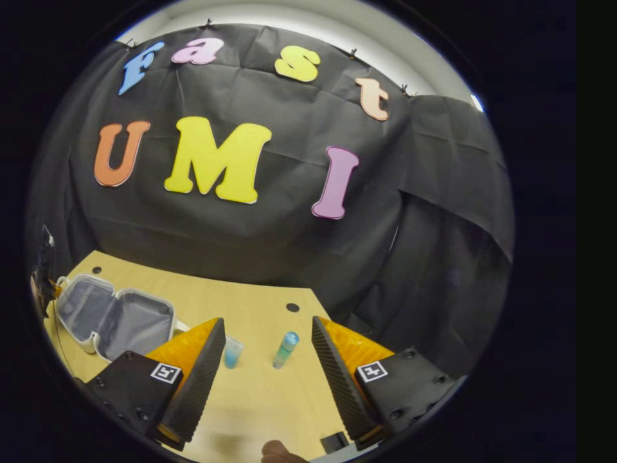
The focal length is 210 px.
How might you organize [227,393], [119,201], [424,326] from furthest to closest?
[424,326] > [119,201] > [227,393]

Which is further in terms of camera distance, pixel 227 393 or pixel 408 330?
pixel 408 330

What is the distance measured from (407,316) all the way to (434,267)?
33.2 cm

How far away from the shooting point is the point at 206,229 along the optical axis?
2.249ft

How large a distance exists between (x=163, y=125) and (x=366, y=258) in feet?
3.673

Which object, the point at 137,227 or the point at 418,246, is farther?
the point at 418,246

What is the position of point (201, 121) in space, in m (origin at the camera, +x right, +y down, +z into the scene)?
(-0.345, -0.460, 0.585)

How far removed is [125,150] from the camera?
515mm

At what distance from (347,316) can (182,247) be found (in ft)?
3.398

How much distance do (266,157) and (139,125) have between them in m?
0.538

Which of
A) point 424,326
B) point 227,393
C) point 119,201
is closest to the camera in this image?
point 227,393

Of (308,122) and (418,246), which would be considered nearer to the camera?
(308,122)

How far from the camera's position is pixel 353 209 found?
2.977 ft

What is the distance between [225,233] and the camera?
0.707 m

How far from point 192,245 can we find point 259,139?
1.644ft

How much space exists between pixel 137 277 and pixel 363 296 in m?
1.163

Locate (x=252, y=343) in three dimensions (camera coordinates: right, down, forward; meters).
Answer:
(-0.147, 0.366, 0.517)

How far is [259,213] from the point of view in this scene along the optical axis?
2.365 ft

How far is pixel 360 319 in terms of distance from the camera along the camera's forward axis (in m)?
1.177

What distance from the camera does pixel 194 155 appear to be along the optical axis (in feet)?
1.998

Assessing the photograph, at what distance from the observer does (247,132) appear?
637mm

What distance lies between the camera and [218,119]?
0.602 m

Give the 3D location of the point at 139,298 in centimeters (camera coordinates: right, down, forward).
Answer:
(-47.3, 21.2, 42.9)
